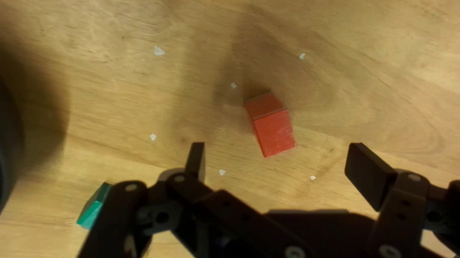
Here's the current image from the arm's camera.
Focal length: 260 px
(1) Which of these is closer to the viewer: the green block at (x=91, y=209) or the black bowl?
Solution: the black bowl
(2) width of the red block at (x=267, y=111) in millimetres? Roughly is fine. Write numbers in words.
Solution: twenty-seven millimetres
(3) What depth does the camera see the red block at (x=267, y=111) at in millimetres? Roughly is fine. Write numbers in words.
Solution: one hundred eighty-eight millimetres
(4) what length is the red block at (x=267, y=111)
(in millimetres) Roughly is fine. Write numbers in words.
Solution: fifty millimetres
